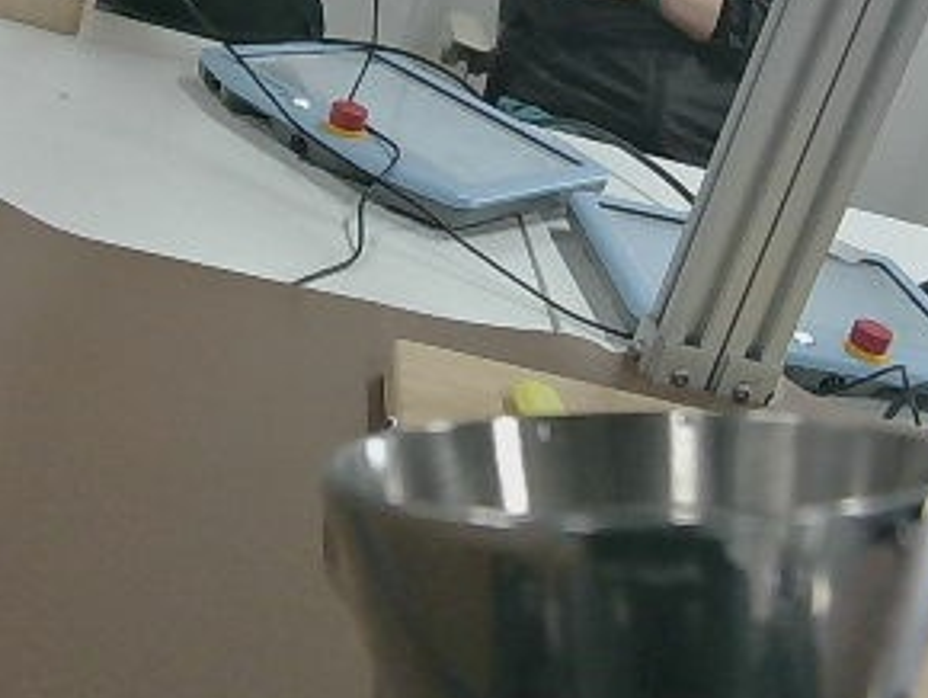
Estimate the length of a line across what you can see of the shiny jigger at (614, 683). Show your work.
Real span ≈ 5.7 cm
Edge pixels: (379, 683), (913, 683)
Span in pixels = 913 - 379 = 534 px
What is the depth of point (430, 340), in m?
0.670
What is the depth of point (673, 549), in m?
0.140
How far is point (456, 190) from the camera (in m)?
1.084
